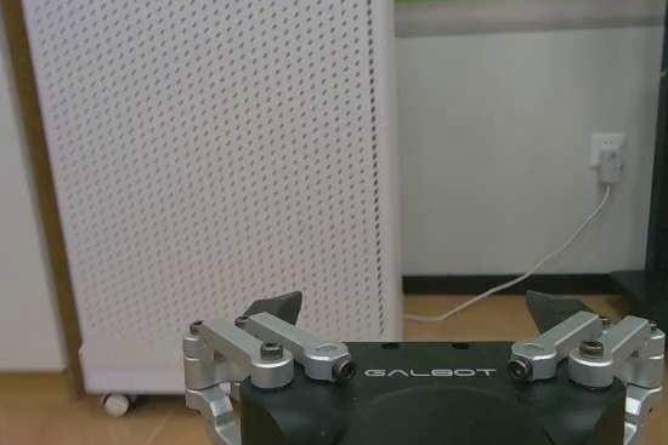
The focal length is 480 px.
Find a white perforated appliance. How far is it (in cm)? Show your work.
Position in the image: (211, 33)
Endpoints: (47, 143), (393, 134)
Span in pixels = √((393 - 47)² + (143 - 134)²) = 346 px
Real span ≈ 54.9 cm
Depth = focal length × real span / span in pixels = 480 × 54.9 / 346 = 76.2 cm
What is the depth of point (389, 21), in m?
0.70
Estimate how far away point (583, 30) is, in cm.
116.0
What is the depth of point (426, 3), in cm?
117.1
